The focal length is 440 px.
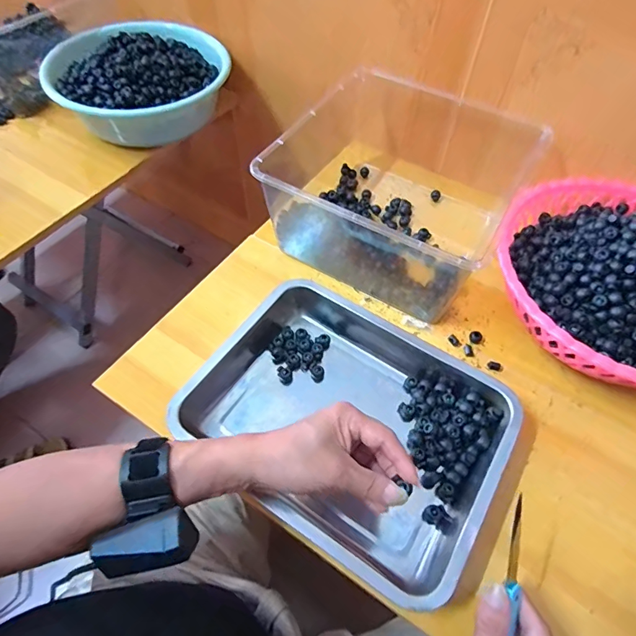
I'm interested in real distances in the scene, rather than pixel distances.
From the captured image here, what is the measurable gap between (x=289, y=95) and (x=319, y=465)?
66.4 centimetres

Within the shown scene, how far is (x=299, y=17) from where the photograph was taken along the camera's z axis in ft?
2.257

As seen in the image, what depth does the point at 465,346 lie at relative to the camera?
1.813 ft

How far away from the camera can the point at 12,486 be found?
30.9 cm

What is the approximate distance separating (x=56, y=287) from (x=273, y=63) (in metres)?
0.827

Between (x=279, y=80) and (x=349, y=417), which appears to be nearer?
(x=349, y=417)

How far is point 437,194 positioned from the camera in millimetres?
704

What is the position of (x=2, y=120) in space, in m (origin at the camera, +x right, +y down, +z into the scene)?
(-0.556, -0.348, 0.778)

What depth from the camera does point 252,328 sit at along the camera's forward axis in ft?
1.682

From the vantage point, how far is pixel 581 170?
0.606 metres

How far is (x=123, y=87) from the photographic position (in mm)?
700

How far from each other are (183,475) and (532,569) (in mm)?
337

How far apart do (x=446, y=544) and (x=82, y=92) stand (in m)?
0.812

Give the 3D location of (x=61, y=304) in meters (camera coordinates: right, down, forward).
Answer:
(-0.689, -0.036, 1.187)

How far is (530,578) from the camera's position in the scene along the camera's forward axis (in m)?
0.414

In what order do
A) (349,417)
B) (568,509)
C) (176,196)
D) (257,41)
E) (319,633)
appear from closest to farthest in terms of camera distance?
(349,417)
(568,509)
(319,633)
(257,41)
(176,196)

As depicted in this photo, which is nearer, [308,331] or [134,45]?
[308,331]

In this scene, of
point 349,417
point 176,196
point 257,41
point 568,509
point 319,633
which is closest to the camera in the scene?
point 349,417

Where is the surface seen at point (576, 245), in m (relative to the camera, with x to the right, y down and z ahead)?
(0.307, -0.086, 0.524)

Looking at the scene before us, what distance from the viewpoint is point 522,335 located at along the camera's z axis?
570mm

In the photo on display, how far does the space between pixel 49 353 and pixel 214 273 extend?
79.9 cm

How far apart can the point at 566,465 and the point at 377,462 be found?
0.233 m

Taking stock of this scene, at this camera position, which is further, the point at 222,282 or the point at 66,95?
the point at 66,95
